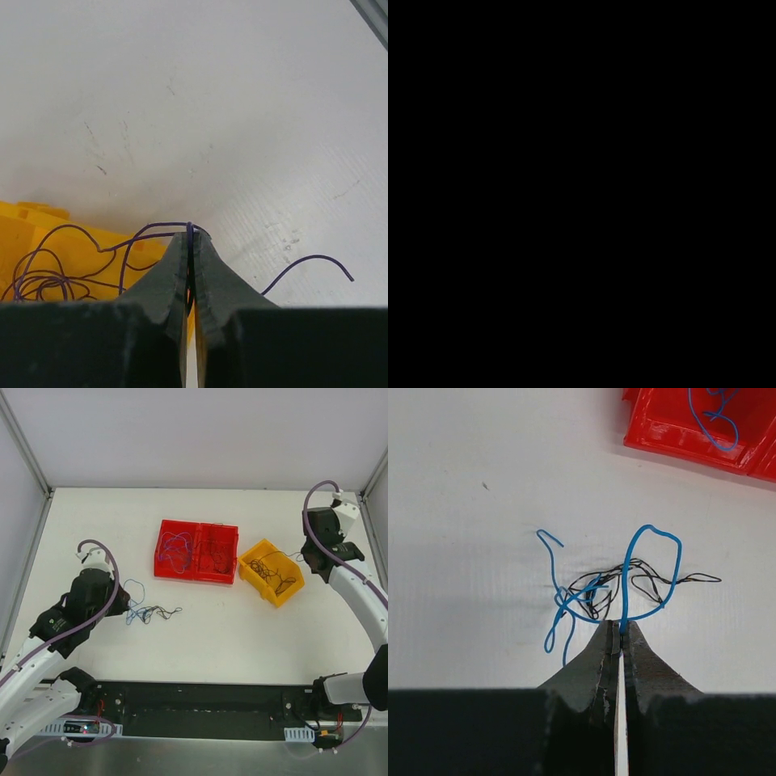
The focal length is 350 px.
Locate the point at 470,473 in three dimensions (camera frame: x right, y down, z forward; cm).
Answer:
(-8.9, -8.8, 29.4)

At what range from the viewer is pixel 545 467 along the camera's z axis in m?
0.304

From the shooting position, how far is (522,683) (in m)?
0.294

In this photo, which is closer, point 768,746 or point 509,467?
point 768,746

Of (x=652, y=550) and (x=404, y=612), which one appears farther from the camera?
(x=652, y=550)

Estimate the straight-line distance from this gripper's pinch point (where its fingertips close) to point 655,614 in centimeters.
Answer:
17.8

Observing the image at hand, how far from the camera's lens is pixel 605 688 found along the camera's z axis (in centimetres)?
7.8

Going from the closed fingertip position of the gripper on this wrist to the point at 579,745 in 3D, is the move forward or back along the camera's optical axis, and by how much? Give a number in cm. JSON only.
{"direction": "back", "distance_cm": 10.0}

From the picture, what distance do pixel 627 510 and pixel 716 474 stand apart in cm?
10.4

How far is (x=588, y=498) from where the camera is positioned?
12.20 inches

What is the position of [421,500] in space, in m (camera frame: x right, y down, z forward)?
(-0.124, -0.063, 0.286)

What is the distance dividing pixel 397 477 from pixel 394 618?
0.108 m

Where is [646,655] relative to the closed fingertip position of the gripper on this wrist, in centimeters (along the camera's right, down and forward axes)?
(0.3, 0.0, -5.0)

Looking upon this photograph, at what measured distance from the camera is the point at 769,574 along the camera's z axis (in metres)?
0.342

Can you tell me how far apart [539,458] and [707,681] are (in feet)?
0.847

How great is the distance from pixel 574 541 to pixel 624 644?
0.205 m

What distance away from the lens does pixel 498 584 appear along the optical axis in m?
0.294

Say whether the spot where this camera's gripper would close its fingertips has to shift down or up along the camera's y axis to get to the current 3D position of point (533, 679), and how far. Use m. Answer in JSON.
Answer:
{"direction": "down", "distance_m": 0.061}

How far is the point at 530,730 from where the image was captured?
3.1 centimetres

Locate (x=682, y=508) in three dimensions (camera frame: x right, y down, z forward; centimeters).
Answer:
(9.6, -7.0, 32.6)

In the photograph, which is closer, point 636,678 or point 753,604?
point 636,678

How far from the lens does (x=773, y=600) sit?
1.123ft

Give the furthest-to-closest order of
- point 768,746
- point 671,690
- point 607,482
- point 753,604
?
point 753,604 > point 607,482 > point 671,690 > point 768,746

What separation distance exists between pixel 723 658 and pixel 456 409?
323 mm

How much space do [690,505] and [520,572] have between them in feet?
0.565

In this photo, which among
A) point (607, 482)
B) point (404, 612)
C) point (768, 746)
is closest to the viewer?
point (768, 746)

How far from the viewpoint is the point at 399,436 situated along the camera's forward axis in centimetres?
28.6
